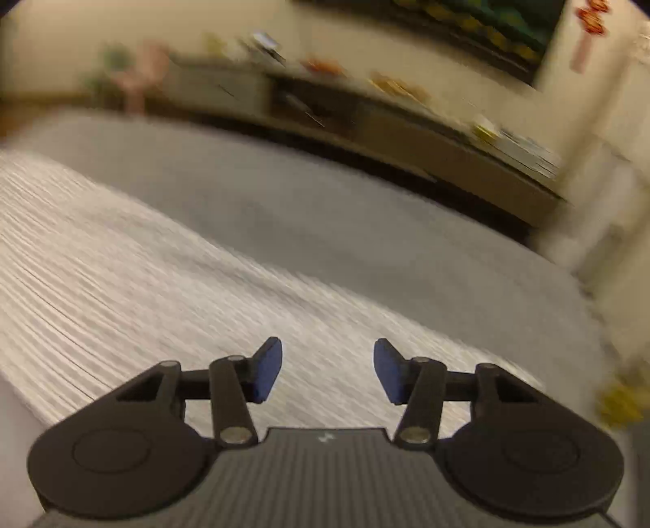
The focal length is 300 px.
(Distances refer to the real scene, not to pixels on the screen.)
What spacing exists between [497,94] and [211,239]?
173.1 cm

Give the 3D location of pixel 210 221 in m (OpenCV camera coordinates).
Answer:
(-0.127, -0.066, 0.313)

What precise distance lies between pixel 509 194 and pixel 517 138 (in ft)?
1.342

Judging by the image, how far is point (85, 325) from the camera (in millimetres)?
194

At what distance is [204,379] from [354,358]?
17.5 cm

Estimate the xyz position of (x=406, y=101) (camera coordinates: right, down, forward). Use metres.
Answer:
(0.399, -0.914, 1.307)

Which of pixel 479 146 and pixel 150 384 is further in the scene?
pixel 479 146

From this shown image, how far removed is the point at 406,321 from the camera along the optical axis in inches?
11.28

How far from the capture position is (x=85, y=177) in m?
0.317

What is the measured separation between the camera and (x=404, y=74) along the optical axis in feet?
4.384

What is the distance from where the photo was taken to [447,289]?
33.8 cm

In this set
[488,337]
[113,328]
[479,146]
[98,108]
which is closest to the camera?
[113,328]

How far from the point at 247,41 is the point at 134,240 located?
1.776m

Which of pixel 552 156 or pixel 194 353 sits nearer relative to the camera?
pixel 194 353

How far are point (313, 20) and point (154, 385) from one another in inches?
73.24

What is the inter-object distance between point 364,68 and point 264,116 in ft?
2.027

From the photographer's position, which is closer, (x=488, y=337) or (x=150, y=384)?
(x=150, y=384)

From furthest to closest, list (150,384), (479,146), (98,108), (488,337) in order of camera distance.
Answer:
(98,108) > (479,146) > (488,337) > (150,384)

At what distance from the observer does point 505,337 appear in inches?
12.17

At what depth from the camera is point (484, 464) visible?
0.155 feet

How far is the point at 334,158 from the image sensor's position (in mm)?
1523

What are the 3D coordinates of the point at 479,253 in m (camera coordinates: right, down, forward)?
(0.227, -0.044, 0.414)

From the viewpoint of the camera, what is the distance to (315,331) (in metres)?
0.254
